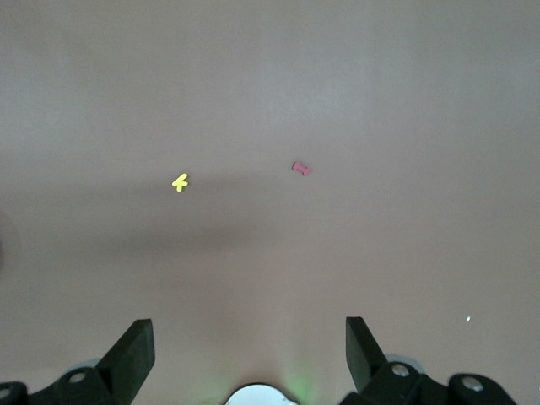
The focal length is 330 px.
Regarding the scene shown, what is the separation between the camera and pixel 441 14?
57.2cm

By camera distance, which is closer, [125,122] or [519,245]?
[125,122]

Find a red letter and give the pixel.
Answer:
[301, 169]

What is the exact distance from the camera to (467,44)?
0.584 meters

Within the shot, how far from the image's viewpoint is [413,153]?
2.060ft

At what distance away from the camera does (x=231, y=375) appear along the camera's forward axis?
28.75 inches

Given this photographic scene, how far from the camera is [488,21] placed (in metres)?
0.576

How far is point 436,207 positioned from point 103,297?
0.710m

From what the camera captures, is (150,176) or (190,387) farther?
(190,387)

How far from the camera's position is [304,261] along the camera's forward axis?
67.3cm

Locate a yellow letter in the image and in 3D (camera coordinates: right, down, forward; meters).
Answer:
[179,182], at (-0.177, -0.040, 0.625)

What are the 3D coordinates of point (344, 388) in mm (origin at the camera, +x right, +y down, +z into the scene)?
(168, 427, 749)

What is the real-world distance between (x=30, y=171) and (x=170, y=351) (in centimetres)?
46.3

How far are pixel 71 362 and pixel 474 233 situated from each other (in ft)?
2.980

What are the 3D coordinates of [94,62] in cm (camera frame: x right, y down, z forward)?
(-31.5, -25.2, 57.4)

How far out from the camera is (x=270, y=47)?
0.577 meters

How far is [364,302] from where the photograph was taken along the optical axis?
69.9 centimetres

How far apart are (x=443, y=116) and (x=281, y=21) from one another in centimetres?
34.7
